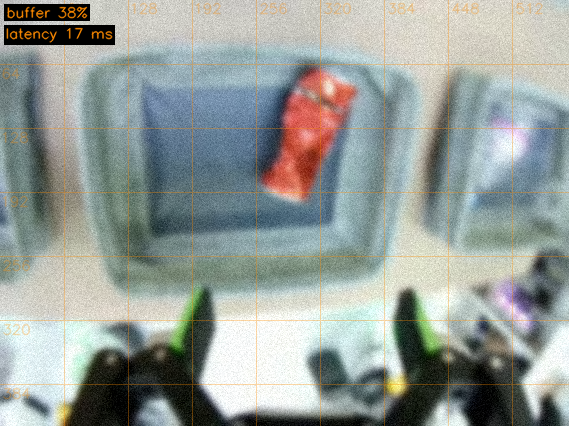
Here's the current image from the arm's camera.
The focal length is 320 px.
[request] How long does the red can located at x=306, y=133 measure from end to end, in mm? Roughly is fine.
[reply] The real-world length of the red can located at x=306, y=133 comes to approximately 117 mm.
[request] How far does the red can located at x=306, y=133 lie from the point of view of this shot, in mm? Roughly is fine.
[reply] The camera sees the red can located at x=306, y=133 at a depth of 282 mm.
